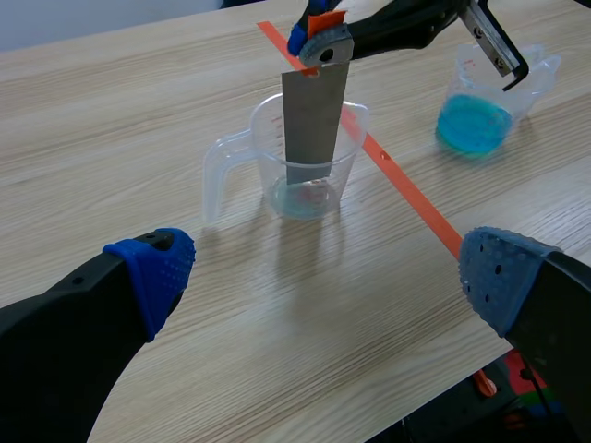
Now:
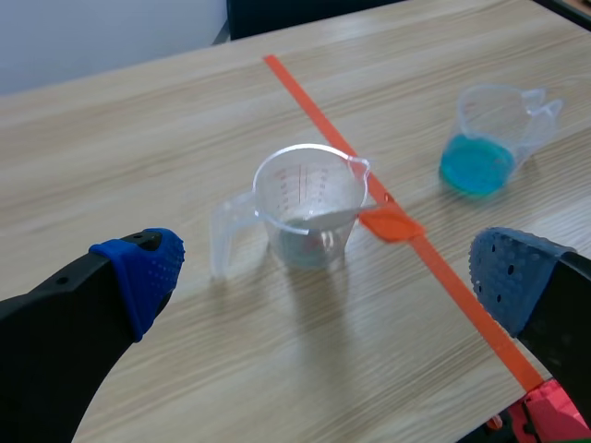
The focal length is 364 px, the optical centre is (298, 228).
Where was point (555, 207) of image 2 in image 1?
[552, 166]
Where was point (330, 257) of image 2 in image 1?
[325, 209]
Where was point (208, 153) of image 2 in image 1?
[201, 112]
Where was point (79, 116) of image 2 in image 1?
[68, 75]
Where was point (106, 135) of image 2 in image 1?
[96, 93]
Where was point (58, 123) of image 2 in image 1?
[45, 81]
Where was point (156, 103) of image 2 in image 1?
[148, 64]
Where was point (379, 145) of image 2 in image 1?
[375, 106]
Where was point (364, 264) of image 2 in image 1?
[360, 217]
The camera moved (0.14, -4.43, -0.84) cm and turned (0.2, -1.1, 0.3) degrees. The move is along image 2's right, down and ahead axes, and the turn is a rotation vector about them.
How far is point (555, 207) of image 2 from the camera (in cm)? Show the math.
Match in image 1: (552, 166)
Lens distortion: small
Corrected for the turn = (552, 166) rotated by (-0.2, 1.1, -0.3) degrees = (562, 165)
Shift in y = 165 - 207 = -42 px
Pixels from centre = 165 - 228 = -63 px
Depth = (focal length * move down - pixels from centre * move ahead) / shift = (364 * (-4.43) - (-63) * (-0.84)) / (-42) = (-1612.52 - 52.92) / (-42) = -1665.44 / (-42) = 39.7 cm
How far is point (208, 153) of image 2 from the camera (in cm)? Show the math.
Match in image 1: (201, 112)
Lens distortion: small
Corrected for the turn = (201, 112) rotated by (-0.2, 1.1, -0.3) degrees = (208, 114)
Shift in y = 114 - 153 = -39 px
Pixels from centre = 114 - 228 = -114 px
Depth = (focal length * move down - pixels from centre * move ahead) / shift = (364 * (-4.43) - (-114) * (-0.84)) / (-39) = (-1612.52 - 95.76) / (-39) = -1708.28 / (-39) = 43.8 cm
